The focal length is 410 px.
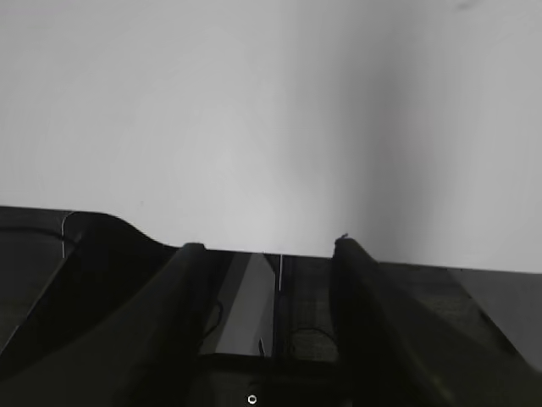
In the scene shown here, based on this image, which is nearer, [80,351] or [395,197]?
[80,351]

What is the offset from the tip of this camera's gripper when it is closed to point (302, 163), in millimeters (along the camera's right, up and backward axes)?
(22, 43, -168)

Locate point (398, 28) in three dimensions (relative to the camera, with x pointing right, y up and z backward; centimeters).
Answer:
(7.9, 10.1, -26.5)

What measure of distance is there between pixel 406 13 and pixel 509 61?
0.231 feet

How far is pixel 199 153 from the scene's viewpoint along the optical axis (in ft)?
0.975

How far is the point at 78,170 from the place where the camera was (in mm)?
311

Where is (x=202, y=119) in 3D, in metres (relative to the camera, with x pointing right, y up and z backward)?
(-0.049, 0.048, -0.292)

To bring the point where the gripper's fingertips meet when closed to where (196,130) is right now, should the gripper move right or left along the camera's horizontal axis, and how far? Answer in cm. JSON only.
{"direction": "left", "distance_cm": 5.3}

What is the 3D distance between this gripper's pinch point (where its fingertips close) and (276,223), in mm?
178

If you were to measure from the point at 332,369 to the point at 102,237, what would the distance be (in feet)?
0.649

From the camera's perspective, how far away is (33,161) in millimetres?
314

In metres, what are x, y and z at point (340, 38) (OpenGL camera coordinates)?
(0.044, 0.097, -0.270)

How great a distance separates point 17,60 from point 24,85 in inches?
0.70

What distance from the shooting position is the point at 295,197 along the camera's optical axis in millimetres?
294

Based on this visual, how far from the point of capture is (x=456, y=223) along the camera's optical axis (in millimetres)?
287

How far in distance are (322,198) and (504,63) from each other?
5.58 inches

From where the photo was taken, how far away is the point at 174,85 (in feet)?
0.953

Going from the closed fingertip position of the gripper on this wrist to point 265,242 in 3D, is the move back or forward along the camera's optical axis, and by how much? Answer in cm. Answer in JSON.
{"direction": "forward", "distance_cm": 18.2}

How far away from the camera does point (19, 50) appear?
30.0cm

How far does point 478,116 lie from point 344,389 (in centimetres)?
20.2

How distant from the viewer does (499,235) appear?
285 mm

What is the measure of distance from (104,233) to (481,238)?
27.6 centimetres

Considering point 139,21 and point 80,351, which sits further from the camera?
point 139,21

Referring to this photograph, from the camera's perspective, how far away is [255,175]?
295 mm

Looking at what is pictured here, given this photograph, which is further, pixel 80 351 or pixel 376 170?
pixel 376 170
